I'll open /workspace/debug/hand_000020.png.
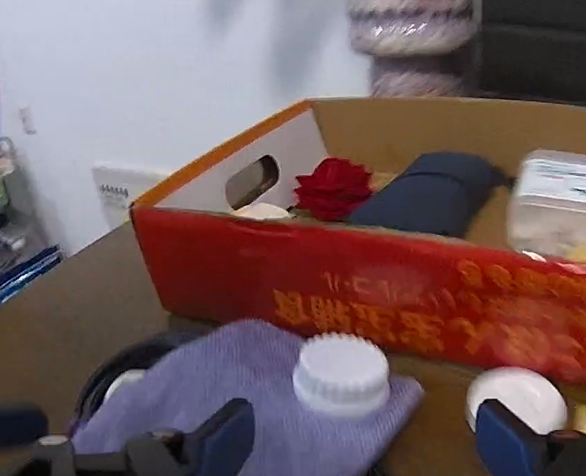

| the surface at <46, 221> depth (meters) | 1.564 |
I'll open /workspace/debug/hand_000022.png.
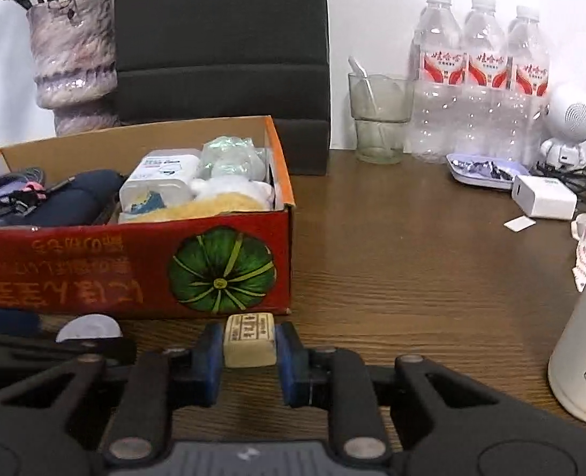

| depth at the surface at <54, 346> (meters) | 0.119 |
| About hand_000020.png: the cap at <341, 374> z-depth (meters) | 0.194 |
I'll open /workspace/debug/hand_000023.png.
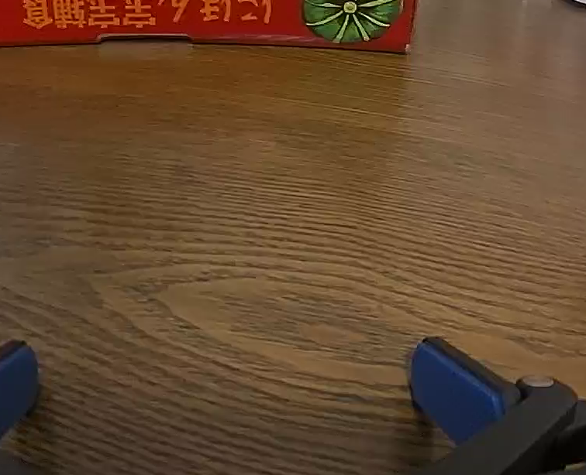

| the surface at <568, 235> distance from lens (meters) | 0.209 |
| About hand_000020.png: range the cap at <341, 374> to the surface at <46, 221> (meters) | 1.613 |
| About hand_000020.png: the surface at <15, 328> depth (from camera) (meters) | 0.316 |
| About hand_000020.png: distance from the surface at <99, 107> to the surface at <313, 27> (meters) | 0.622 |
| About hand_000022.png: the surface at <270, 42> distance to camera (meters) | 0.376 |
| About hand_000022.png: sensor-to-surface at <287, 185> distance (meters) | 0.219 |
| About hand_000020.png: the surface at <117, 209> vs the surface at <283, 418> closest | surface at <283, 418> |
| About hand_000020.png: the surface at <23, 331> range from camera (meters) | 0.312 |
